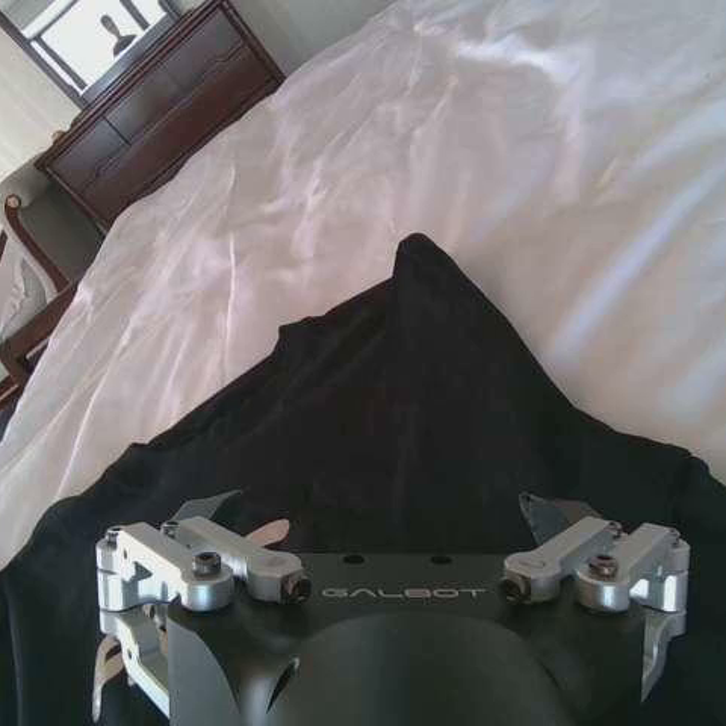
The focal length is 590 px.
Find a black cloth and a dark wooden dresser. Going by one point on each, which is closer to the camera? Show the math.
Black cloth: pixel (397, 422), depth ≈ 32.4 cm
Dark wooden dresser: pixel (207, 68), depth ≈ 247.0 cm
Depths: 32.4 < 247.0
Closer: black cloth
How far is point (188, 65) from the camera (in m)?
2.454
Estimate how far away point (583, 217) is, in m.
0.359
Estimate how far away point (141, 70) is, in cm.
243.7
